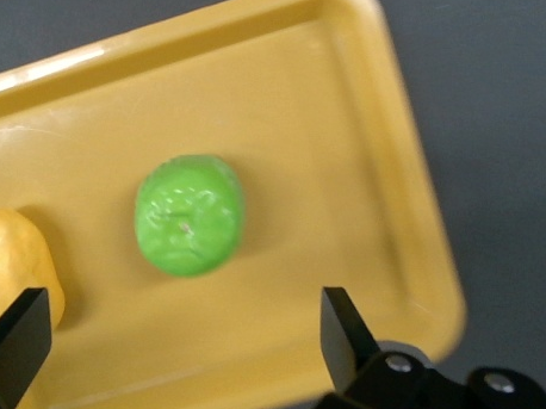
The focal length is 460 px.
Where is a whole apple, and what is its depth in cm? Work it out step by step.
Location: (190, 215)
Opposite edges: (135, 216), (243, 216)
Span in the image = 243 - 135 = 108 px
Physical span ≈ 6.4 cm
Distance from the camera = focal length · physical span / span in the image = 460 · 6.4 / 108 = 27.3 cm
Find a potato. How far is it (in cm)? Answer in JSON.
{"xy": [2, 266], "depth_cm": 26.7}
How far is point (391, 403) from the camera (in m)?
0.091
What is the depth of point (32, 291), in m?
0.144
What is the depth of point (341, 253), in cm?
32.1
